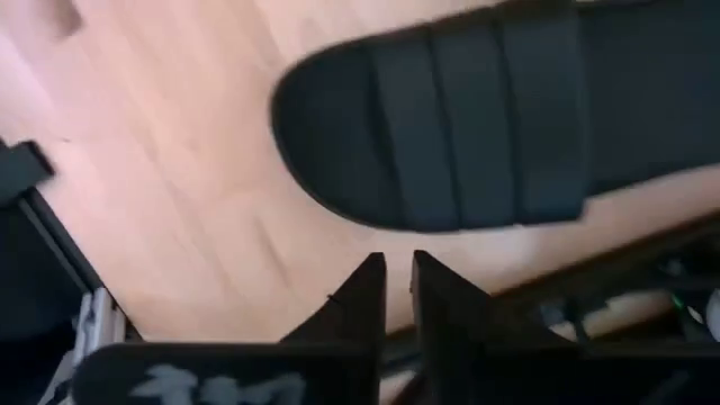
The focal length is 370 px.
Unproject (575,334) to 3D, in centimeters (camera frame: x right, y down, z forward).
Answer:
(13.1, 8.0, 22.0)

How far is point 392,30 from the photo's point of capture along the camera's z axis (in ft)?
0.620

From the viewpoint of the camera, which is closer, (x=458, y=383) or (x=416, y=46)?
(x=458, y=383)

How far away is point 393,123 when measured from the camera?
0.174m

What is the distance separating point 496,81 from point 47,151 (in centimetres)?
27.7

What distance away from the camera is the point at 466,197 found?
17.8 cm

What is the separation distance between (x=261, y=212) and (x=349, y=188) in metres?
0.069

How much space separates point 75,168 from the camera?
235 millimetres

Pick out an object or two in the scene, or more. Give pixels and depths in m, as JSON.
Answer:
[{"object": "wide strap", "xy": [473, 125], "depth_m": 0.167}]

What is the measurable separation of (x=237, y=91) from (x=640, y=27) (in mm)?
211

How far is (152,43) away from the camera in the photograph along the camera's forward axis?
20.9 cm

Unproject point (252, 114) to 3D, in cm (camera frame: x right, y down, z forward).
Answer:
(-6.5, -5.4, 21.5)

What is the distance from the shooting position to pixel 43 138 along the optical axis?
232 mm

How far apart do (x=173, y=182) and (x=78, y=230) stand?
0.275 feet

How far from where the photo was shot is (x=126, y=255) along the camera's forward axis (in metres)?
0.250

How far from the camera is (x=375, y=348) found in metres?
0.066

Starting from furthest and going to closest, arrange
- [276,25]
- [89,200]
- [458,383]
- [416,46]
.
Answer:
[89,200] > [276,25] > [416,46] > [458,383]

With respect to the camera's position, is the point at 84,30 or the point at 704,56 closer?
the point at 704,56
